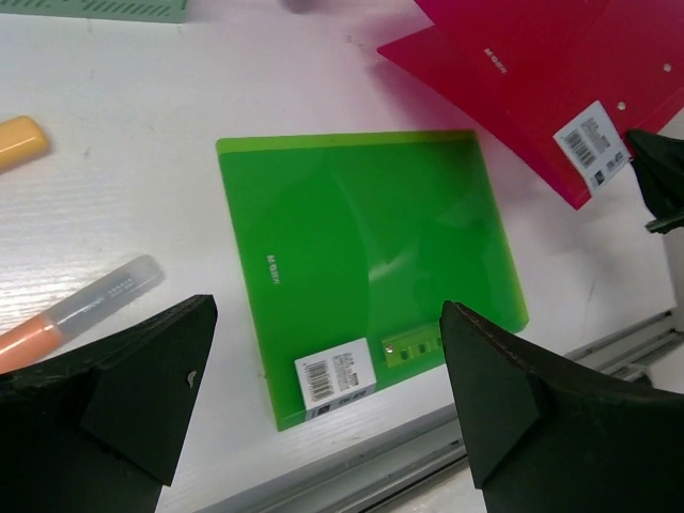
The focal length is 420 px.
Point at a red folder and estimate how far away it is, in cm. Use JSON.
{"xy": [524, 64], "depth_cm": 33.9}
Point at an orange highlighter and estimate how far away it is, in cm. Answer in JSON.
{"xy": [34, 339], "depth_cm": 25.7}
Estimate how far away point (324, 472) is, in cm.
35.6
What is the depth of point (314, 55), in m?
0.404
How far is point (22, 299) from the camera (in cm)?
27.0
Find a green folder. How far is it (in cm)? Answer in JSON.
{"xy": [364, 230], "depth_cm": 40.3}
